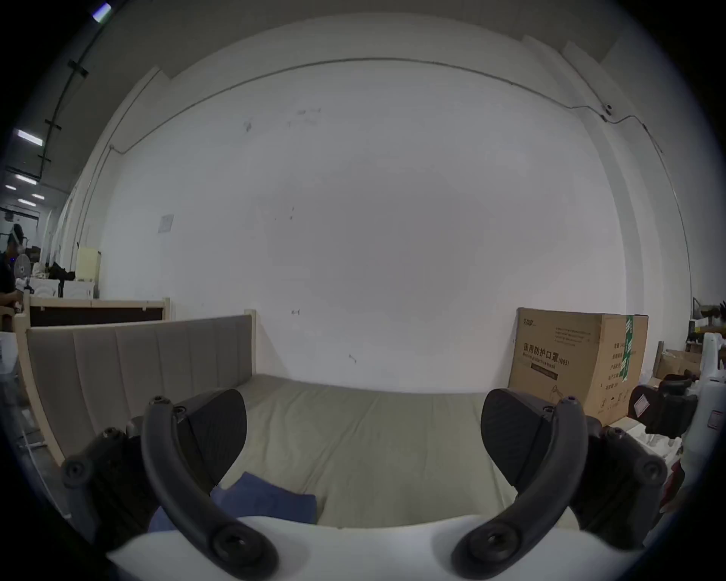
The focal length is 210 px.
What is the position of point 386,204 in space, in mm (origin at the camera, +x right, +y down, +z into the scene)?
(126, -477, 1117)

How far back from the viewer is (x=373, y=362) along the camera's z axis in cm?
109.0

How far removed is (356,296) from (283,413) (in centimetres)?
66.4

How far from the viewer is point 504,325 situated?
1038 mm

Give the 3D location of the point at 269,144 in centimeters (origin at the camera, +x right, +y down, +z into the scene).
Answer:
(-66.7, -104.6, 120.0)

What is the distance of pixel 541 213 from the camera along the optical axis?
3.354 ft

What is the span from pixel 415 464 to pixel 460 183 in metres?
1.36

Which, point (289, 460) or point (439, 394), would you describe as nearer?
point (289, 460)

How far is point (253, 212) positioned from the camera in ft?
3.88

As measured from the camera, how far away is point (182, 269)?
1214 millimetres

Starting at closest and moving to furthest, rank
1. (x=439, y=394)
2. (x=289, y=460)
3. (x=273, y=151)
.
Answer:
(x=289, y=460)
(x=439, y=394)
(x=273, y=151)

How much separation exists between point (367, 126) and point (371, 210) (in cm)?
64.4

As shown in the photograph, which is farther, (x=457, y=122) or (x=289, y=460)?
(x=457, y=122)

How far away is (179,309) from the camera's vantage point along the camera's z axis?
1.20m

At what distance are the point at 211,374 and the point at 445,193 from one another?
1.50 m

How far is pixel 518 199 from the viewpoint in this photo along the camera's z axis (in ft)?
3.42

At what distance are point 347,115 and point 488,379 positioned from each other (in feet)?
6.27

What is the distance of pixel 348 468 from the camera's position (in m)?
0.47

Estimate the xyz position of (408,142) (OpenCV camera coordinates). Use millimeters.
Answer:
(283, -935, 1121)

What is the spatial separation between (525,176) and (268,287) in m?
1.79

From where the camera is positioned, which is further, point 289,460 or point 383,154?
point 383,154

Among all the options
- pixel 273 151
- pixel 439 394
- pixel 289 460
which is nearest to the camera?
pixel 289 460

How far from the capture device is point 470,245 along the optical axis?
1070mm
